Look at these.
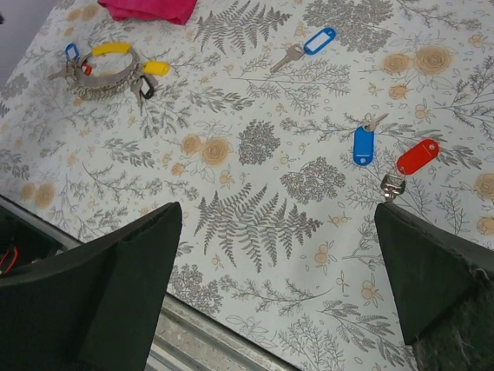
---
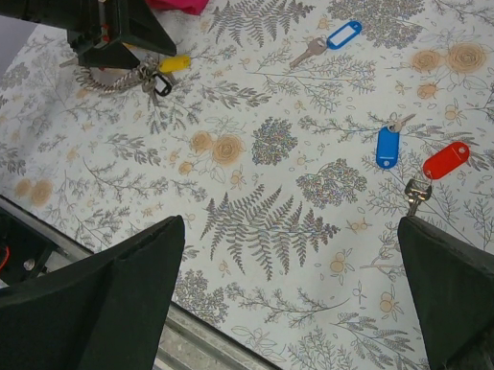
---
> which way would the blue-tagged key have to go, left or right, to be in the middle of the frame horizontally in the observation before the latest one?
left
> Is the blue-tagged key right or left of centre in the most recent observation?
right
